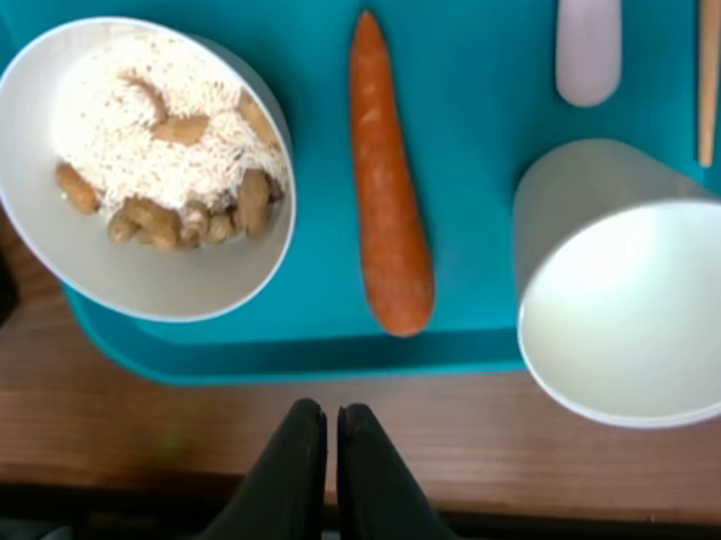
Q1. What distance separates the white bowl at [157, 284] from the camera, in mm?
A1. approximately 246 mm

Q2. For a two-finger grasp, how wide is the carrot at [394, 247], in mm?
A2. approximately 21 mm

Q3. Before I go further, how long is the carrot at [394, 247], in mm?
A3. approximately 126 mm

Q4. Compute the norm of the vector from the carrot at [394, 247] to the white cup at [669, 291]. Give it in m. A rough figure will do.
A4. approximately 0.10 m

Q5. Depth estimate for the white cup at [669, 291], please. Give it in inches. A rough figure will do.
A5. approximately 8 in

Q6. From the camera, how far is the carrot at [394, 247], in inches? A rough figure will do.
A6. approximately 9 in

